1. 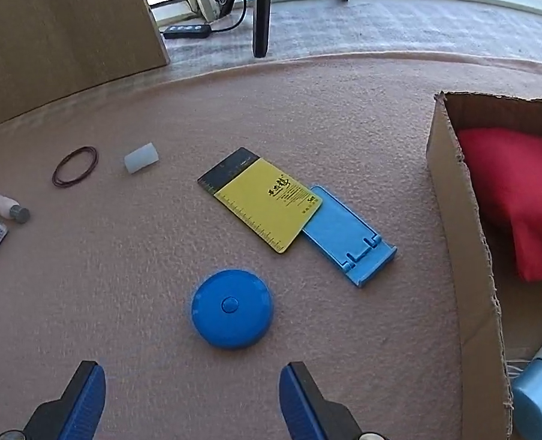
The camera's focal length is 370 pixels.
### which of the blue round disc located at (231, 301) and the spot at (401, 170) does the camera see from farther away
The spot at (401, 170), by depth.

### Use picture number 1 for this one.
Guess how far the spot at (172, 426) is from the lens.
It's 19.0 centimeters away.

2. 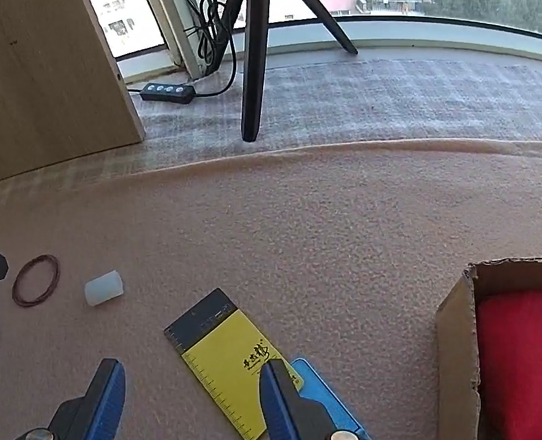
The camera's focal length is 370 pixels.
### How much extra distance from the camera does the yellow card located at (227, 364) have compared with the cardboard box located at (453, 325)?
Around 3.5 centimeters deeper.

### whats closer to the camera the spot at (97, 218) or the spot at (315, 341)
The closer one is the spot at (315, 341).

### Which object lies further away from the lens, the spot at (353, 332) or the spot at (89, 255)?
The spot at (89, 255) lies farther out.

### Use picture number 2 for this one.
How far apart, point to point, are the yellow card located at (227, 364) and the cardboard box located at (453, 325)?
Roughly 14.0 centimeters in a straight line.

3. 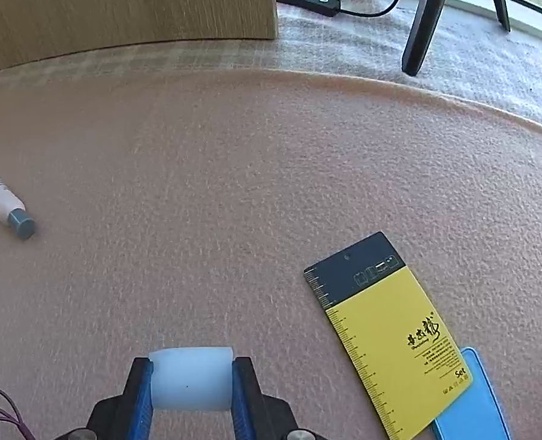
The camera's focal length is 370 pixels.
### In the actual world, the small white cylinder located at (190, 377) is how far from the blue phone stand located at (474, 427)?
About 13.8 centimeters.

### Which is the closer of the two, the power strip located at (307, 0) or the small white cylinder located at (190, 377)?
Should be the small white cylinder.

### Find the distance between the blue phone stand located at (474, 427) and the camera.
Around 13.8 centimeters.

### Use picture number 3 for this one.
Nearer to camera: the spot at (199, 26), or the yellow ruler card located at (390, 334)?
That's the yellow ruler card located at (390, 334).

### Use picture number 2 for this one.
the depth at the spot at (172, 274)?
26.5 centimeters from the camera.

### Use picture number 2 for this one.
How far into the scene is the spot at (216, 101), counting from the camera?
38.6 centimeters.

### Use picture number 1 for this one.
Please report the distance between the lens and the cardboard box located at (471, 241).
Its depth is about 18.3 centimeters.

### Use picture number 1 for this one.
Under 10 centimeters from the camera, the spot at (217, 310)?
no

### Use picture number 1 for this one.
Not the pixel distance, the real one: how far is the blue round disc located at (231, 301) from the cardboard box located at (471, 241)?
About 14.6 centimeters, straight-line.

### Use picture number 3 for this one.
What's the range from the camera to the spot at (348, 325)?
16.9 centimeters, roughly.

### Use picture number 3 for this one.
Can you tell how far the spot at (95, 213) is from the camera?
21.4 centimeters, roughly.

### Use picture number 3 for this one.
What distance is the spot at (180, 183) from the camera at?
22.0 centimeters, roughly.

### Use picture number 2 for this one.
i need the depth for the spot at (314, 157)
31.5 centimeters from the camera.

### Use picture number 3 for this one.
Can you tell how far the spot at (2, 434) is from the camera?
Approximately 14.2 centimeters.

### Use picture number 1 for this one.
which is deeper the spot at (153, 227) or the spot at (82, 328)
The spot at (153, 227) is further.

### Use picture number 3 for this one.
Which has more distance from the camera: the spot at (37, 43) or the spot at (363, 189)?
It would be the spot at (37, 43).

